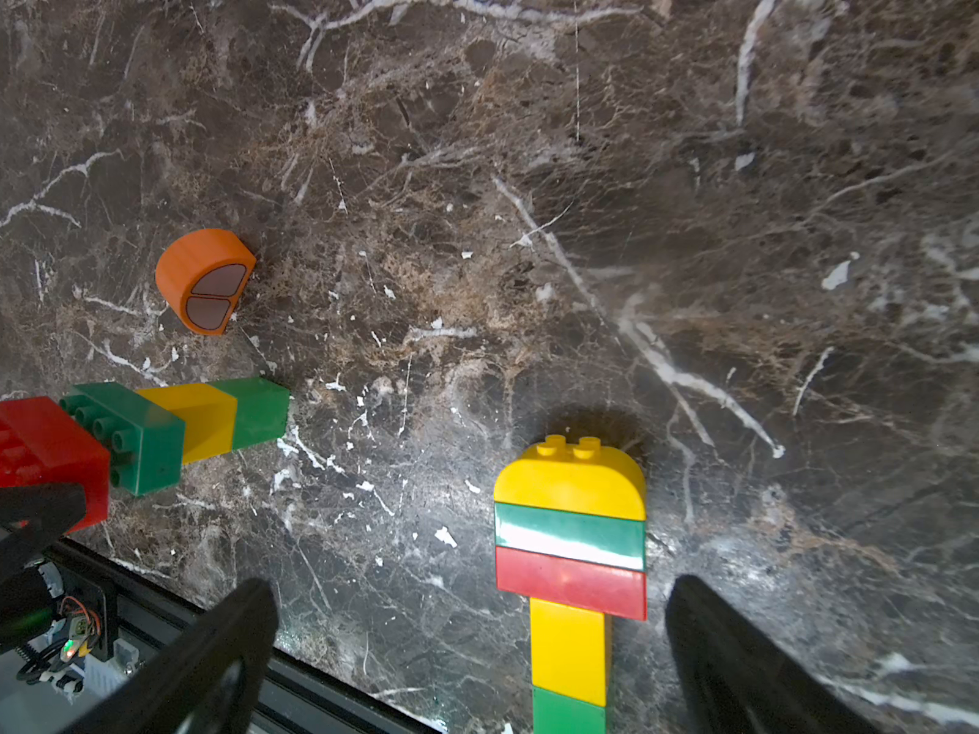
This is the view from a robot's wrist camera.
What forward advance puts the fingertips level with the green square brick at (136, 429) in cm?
9.0
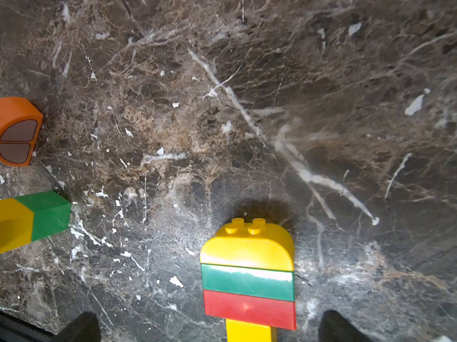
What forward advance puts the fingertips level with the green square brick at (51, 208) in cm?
13.8
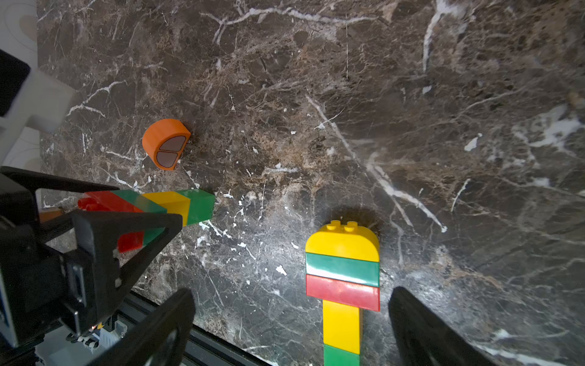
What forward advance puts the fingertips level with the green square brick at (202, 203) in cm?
15.7
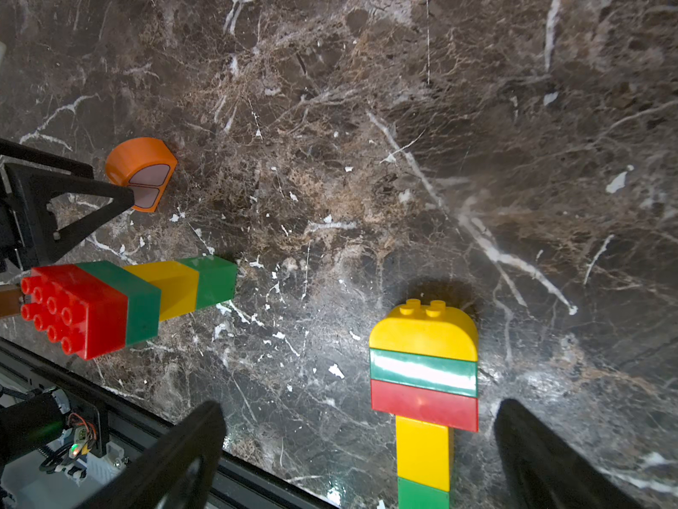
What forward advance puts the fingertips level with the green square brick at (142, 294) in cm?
8.5
